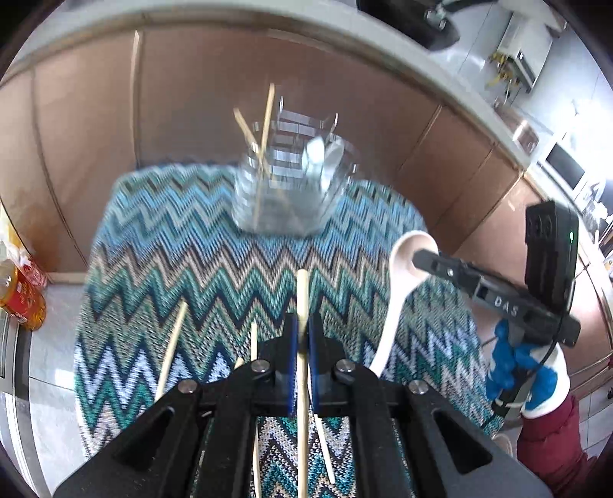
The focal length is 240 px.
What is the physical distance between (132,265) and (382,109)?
0.481m

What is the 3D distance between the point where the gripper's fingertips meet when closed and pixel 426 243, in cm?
14.1

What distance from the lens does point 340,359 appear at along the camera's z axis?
0.082 m

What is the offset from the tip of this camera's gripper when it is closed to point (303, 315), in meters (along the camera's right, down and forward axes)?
(0.000, -0.005, -0.011)

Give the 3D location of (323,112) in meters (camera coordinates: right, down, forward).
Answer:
(0.035, -0.257, 0.359)

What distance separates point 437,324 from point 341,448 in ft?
0.805

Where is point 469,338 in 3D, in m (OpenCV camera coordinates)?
(0.295, 0.142, 0.326)

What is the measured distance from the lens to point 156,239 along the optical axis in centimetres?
26.6

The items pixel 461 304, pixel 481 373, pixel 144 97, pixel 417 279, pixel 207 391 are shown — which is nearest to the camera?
pixel 207 391

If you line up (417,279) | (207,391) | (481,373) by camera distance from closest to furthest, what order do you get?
(207,391) < (417,279) < (481,373)

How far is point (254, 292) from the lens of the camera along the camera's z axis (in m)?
0.270

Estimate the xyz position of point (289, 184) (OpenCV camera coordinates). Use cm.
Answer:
(-1.7, -8.6, 26.3)

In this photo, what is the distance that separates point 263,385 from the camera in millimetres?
74

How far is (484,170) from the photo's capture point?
21.40 inches

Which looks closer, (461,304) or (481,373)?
(481,373)

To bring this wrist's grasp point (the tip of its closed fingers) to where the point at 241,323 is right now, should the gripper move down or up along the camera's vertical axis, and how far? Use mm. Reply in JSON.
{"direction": "down", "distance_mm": 36}

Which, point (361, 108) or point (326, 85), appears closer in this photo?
point (326, 85)

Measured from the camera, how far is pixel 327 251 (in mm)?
346

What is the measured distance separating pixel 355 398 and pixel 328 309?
0.741 ft

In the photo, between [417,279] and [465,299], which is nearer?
[417,279]

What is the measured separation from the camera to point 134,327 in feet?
0.639

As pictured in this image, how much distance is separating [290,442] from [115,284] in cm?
25.6

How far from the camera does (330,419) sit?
0.203 meters

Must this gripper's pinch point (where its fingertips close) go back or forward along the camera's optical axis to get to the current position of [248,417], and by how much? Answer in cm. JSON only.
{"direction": "back", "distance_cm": 7.5}

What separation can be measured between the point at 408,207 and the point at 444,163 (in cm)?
19.4

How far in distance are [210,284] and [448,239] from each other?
91.9 centimetres

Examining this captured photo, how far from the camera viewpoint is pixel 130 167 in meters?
0.335
